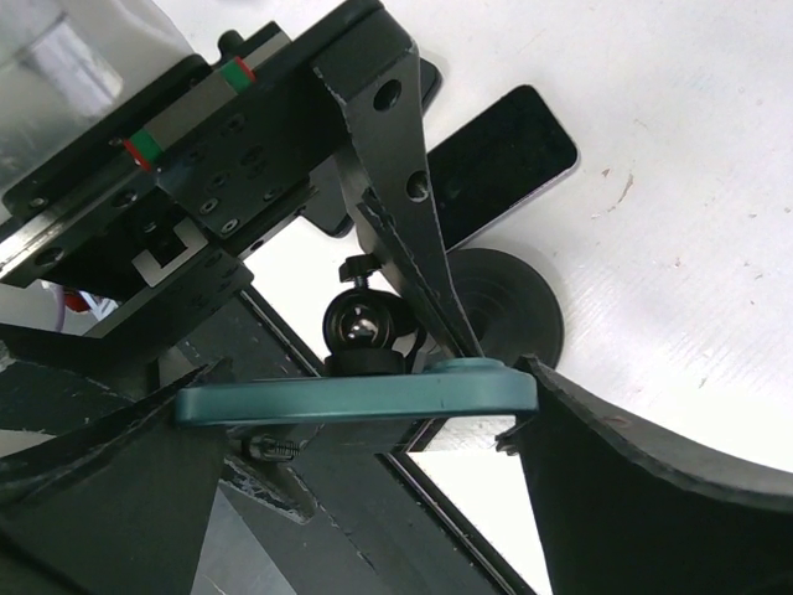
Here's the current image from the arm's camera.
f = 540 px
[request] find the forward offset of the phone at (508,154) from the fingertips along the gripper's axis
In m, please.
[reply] Approximately 0.225 m.
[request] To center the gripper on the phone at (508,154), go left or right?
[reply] Right.
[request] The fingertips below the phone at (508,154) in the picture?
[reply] Yes.
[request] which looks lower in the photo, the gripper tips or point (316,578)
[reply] Point (316,578).
